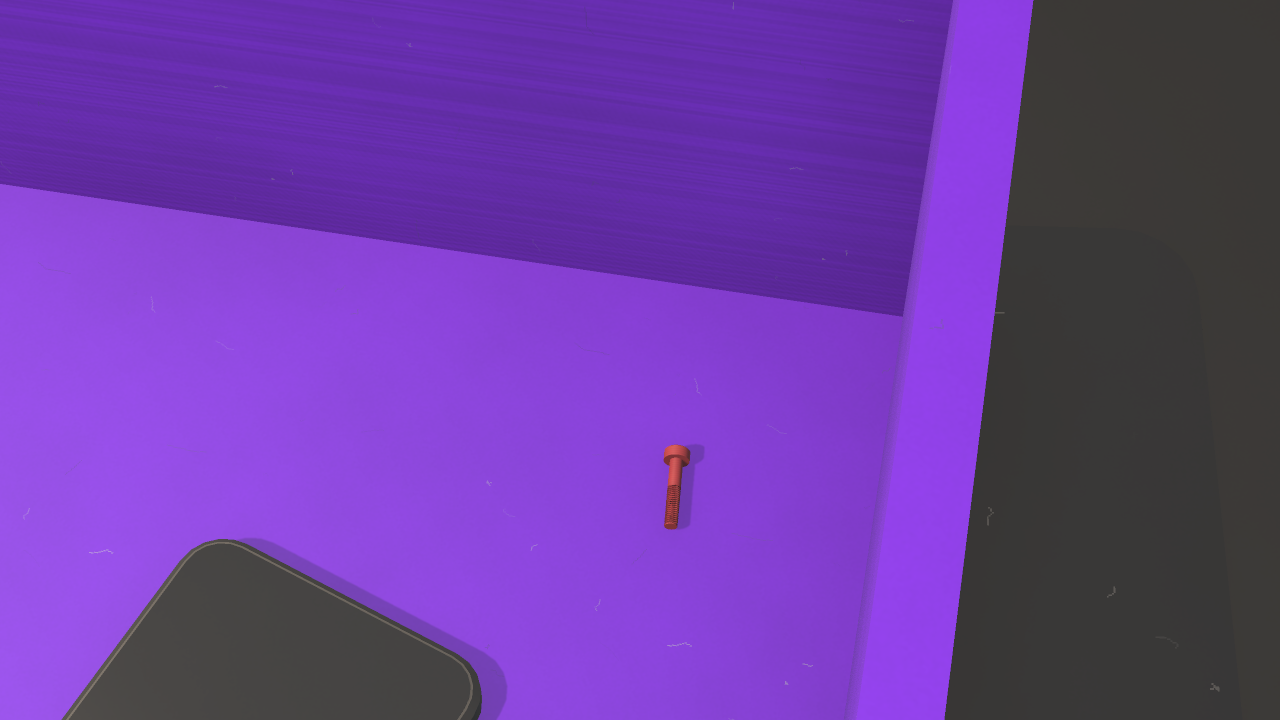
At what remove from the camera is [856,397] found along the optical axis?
566mm

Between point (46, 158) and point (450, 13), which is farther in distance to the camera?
point (46, 158)

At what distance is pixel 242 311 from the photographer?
22.75 inches

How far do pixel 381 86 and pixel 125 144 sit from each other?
0.07 metres

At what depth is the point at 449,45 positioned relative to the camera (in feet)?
1.72

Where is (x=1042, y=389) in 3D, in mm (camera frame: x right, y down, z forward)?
(90, 7, 570)

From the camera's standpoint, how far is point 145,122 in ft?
1.86

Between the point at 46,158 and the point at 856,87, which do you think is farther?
the point at 46,158

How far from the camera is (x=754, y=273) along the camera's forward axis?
57.3 cm

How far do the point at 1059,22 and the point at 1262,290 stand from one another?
3.50 inches

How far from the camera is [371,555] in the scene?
54.4cm

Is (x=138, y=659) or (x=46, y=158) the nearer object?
(x=138, y=659)

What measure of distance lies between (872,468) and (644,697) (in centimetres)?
7.4

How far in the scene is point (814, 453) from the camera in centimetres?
55.8

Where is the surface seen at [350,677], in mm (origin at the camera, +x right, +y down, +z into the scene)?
(-59, 65, 520)

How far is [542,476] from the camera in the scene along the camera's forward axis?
55.5 centimetres

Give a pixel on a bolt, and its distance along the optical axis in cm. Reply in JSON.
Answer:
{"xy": [676, 465], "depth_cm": 55.1}

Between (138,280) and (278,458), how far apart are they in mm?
59
